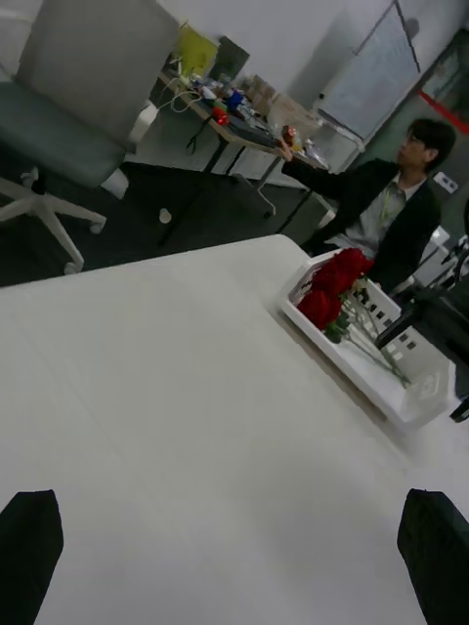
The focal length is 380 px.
pixel column 319, row 325 depth - 0.769 m
farther object (the red flowers located at column 330, row 285 | the office chair located at column 68, row 127) - The office chair
real distance the red flowers located at column 330, row 285 to the office chair located at column 68, row 127 - 1.239 m
distance pixel column 24, row 357 to pixel column 208, row 256 - 0.454 m
Euclidean pixel column 97, row 610–pixel column 407, row 580 - 0.398 m
pixel column 97, row 610 vs pixel column 208, row 256 farther - Pixel column 208, row 256
